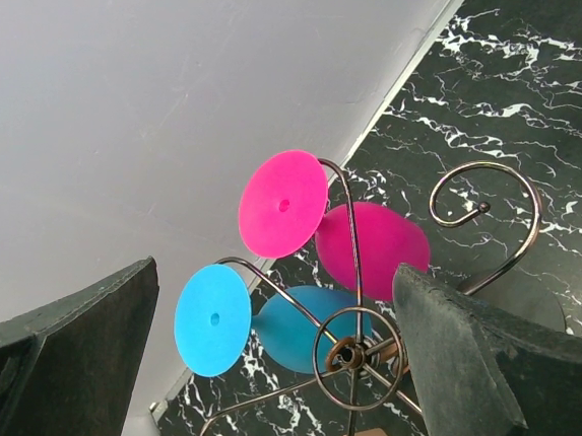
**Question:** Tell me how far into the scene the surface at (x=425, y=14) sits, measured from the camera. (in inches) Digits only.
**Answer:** 25.5

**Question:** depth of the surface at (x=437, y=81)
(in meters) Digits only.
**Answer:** 0.614

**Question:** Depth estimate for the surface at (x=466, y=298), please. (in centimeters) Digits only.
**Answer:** 10.6

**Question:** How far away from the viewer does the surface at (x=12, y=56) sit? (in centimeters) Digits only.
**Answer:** 38.2

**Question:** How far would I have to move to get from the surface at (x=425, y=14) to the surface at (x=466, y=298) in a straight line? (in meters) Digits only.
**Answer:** 0.669

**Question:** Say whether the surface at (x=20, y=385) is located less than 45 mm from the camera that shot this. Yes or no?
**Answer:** No.

